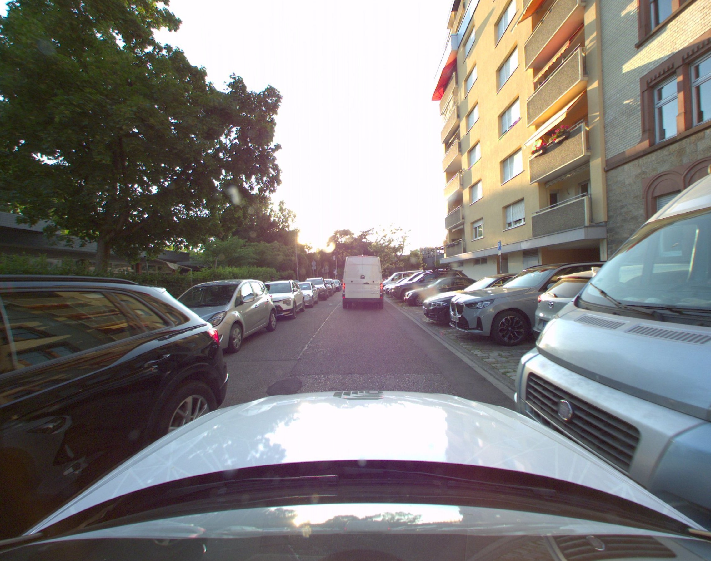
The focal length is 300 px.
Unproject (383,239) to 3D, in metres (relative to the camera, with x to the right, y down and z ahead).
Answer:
(5.71, -8.21, 61.80)

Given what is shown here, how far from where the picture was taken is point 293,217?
65.8 m

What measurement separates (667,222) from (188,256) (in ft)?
91.0

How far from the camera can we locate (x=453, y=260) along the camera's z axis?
2606 cm

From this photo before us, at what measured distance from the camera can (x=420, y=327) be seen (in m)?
9.21

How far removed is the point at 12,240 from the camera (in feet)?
40.0

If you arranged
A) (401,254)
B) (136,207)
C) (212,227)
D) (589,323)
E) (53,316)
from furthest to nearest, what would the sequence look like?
(401,254)
(212,227)
(136,207)
(53,316)
(589,323)

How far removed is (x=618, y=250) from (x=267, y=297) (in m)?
8.04

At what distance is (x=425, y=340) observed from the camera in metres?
7.42

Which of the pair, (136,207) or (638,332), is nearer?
(638,332)

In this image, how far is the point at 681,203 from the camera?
2.48m

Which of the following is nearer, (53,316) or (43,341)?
(43,341)

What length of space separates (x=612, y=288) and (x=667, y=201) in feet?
3.54

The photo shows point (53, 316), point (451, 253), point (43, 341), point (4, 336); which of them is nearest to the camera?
point (4, 336)

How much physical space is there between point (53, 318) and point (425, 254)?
80297mm

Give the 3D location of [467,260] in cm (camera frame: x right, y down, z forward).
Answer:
(915, -162, 2505)

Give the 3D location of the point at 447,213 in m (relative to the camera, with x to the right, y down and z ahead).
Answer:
(8.86, -6.42, 29.29)

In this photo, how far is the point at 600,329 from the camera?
6.77 feet

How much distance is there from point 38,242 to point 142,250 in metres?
5.13

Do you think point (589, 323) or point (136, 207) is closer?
point (589, 323)

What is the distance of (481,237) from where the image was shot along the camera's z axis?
2163 centimetres

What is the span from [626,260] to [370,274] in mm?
11632

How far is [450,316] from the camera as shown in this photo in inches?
290
